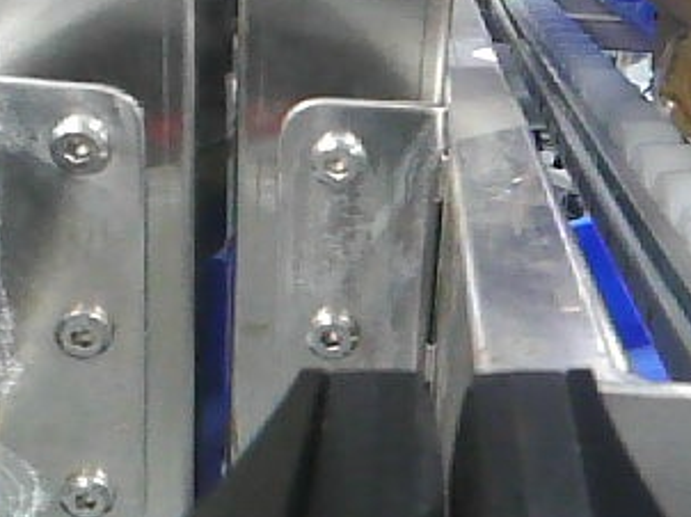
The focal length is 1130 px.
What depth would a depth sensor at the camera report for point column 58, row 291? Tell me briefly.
Looks like 0.277 meters.
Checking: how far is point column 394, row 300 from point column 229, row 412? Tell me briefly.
Somewhere around 0.058 meters.
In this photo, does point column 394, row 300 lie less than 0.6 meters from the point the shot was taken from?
yes
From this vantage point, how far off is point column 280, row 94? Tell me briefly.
Somewhere near 0.264 meters.
